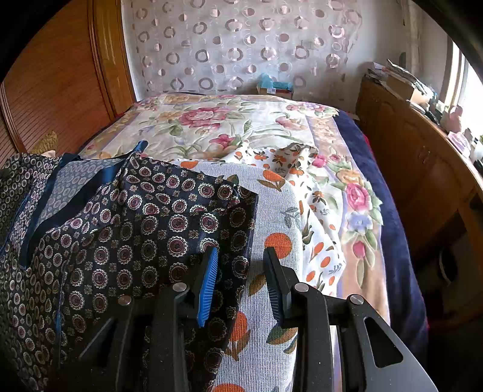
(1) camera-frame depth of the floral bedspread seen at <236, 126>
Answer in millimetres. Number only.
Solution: 729
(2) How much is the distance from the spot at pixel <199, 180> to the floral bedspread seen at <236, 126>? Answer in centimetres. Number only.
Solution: 63.8
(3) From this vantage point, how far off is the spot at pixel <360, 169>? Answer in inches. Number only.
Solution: 23.1
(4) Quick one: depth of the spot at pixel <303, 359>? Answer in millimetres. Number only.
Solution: 42
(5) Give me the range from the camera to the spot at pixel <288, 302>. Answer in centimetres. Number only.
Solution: 7.3
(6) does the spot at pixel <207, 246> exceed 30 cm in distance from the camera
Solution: No
